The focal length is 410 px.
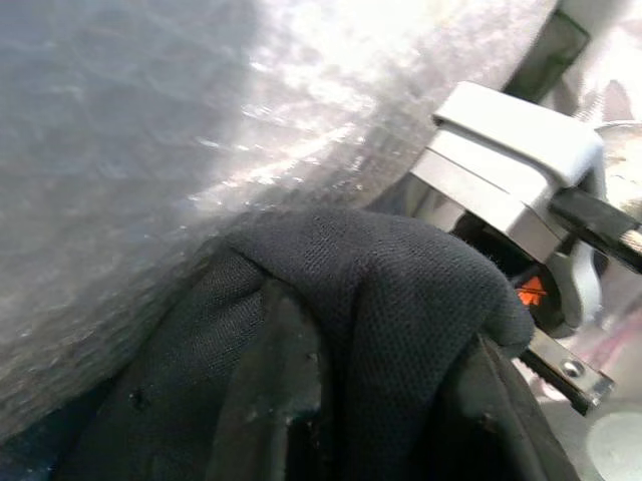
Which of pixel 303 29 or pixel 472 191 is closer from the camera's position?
pixel 303 29

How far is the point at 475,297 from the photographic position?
0.069 metres

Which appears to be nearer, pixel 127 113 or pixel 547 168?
pixel 127 113

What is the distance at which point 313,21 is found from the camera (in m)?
0.077

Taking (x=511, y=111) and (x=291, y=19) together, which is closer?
(x=291, y=19)

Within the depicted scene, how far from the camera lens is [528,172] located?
0.317ft

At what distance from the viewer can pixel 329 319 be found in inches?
2.98

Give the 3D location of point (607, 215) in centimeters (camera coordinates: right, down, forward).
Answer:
(6.5, -0.6, 9.3)

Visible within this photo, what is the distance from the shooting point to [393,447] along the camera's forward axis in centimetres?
6.2

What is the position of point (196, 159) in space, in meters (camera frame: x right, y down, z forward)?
(-0.024, -0.015, 0.079)

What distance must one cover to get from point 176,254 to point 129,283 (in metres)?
0.012

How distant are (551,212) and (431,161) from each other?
0.109ft

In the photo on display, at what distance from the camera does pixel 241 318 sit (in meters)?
0.095

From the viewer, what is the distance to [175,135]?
0.233 feet

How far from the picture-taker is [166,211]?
0.083m

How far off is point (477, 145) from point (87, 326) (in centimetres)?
10.6

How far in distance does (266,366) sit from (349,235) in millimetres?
31

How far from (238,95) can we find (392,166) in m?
0.064

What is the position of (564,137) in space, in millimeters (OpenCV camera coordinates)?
(55, -23, 93)

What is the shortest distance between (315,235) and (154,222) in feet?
0.109

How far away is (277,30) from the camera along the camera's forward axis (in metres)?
0.072
